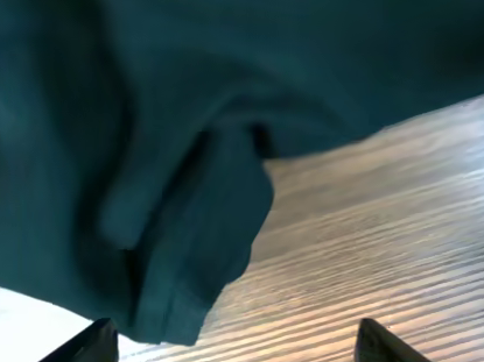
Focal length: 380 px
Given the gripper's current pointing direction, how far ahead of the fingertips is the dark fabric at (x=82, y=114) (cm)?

The dark fabric is 6.1 cm ahead.

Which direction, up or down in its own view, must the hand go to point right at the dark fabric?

Go up to aim at the dark fabric.

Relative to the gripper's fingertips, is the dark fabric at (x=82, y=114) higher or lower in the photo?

The dark fabric at (x=82, y=114) is higher in the photo.

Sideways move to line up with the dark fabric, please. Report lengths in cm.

That's 5.4 cm to the left.

